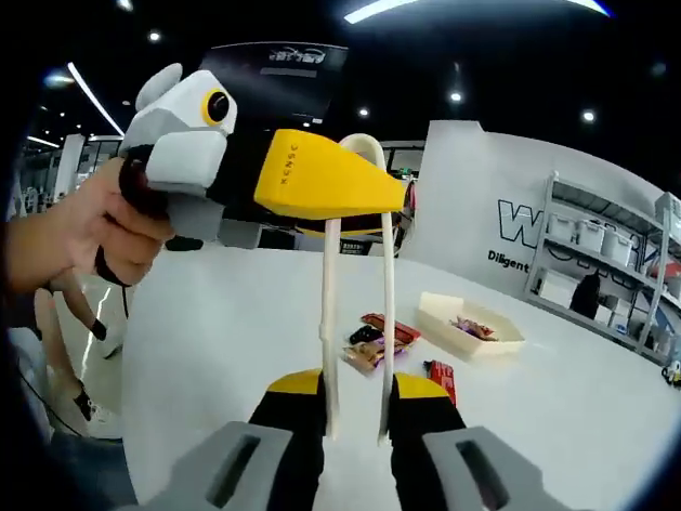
> Depth-wise, the white table at <211, 322> or the cream hexagonal container at <471, 325>: which comes first?
1. the cream hexagonal container
2. the white table
2. the white table
> How far from the camera would you say the point at <317, 296> is?
1. 25.5 inches
2. 14.7 inches
3. 44.2 inches
2. 14.7 inches
> Find the depth of the point at <319, 282>.
1. 17.7 inches
2. 51.1 inches
3. 30.1 inches
4. 86.9 inches
1. 17.7 inches
> Report the point-to-point distance between the point at <319, 282> and the cream hexagonal container at <471, 325>.
1. 11.4 inches
2. 5.7 inches
1. 11.4 inches
> Estimate the distance that separates the white table at <211, 322> and the point at <362, 260>.
1. 12.3 inches
2. 25.4 inches
2. 25.4 inches
> Give me the range from the camera to the point at <283, 262>.
1. 21.1 inches
2. 14.6 inches
3. 30.5 inches
1. 21.1 inches
> Can you measure the point at <317, 296> to the point at <422, 164>?
1. 579.2 inches
2. 194.5 inches
3. 112.7 inches
4. 335.6 inches
3. 112.7 inches
